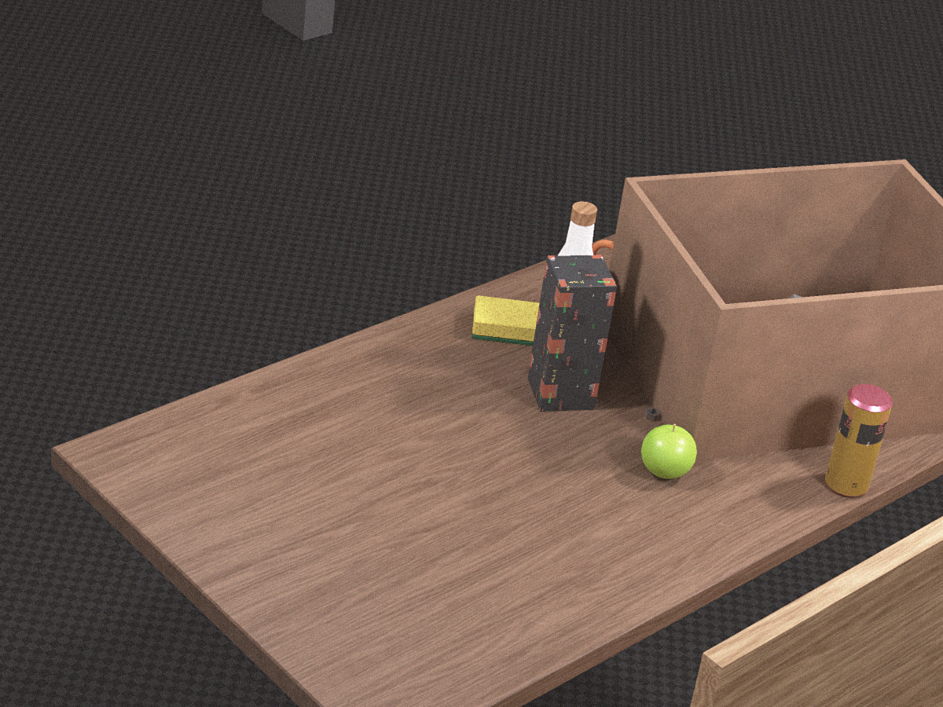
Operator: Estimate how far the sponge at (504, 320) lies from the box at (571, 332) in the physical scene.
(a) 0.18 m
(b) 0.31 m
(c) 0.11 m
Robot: a
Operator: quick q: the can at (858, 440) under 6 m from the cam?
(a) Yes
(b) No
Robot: a
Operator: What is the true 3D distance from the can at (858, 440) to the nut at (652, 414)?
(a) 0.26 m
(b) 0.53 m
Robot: a
